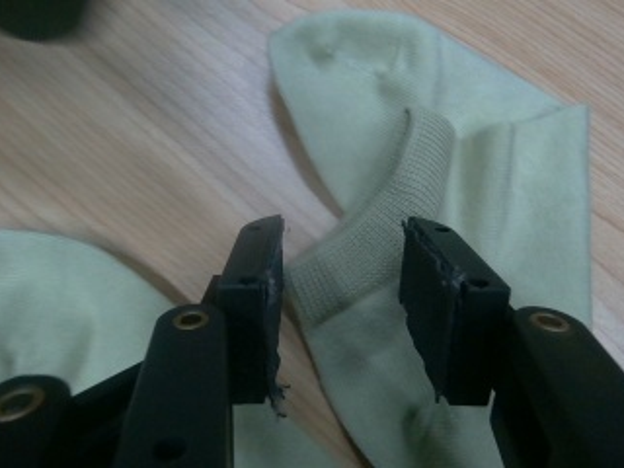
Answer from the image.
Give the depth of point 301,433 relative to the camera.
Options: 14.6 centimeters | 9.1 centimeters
9.1 centimeters
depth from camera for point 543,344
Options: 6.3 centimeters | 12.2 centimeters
6.3 centimeters
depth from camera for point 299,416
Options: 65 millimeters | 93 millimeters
93 millimeters
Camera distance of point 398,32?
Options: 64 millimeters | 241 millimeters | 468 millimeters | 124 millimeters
124 millimeters
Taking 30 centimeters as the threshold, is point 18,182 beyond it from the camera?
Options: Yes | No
No
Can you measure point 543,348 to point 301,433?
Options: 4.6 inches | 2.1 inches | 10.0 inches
2.1 inches
